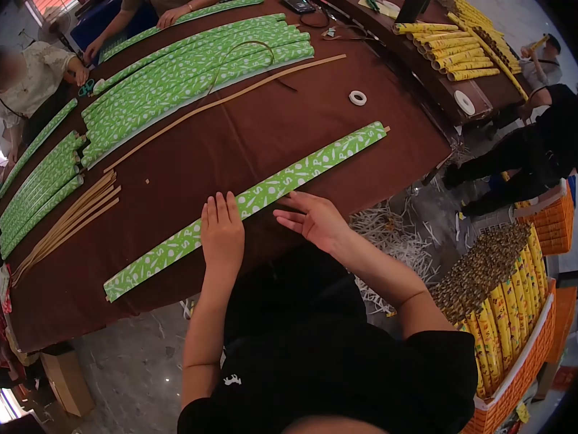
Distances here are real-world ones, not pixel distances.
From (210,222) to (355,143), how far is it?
1.039 ft

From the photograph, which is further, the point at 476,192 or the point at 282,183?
the point at 476,192

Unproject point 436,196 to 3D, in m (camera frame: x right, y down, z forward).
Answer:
(1.005, -0.138, 1.256)

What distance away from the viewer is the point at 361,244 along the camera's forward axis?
0.334 metres

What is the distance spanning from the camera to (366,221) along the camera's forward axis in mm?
1189

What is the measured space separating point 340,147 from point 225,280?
321mm

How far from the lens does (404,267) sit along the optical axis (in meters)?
0.336

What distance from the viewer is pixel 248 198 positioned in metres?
0.383

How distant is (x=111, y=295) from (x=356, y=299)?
578 millimetres

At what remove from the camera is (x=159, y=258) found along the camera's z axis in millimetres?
349

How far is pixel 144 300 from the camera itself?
1.191 ft

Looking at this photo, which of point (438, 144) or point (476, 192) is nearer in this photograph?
point (438, 144)

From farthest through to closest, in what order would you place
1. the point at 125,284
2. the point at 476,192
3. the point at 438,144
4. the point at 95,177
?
the point at 476,192, the point at 438,144, the point at 95,177, the point at 125,284

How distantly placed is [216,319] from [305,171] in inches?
11.97

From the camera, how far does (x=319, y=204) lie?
1.166 feet

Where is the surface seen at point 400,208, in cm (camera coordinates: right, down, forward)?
(67.8, -5.1, 123.0)

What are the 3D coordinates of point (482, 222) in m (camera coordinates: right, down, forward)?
(1.478, 0.039, 1.201)

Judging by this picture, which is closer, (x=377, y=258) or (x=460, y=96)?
(x=377, y=258)

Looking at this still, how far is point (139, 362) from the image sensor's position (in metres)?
0.960

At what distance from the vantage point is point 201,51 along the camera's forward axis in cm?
46.1

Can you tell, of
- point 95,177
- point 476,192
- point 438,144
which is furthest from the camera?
point 476,192

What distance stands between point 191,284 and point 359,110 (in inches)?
21.31

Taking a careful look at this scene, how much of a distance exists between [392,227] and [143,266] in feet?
3.994
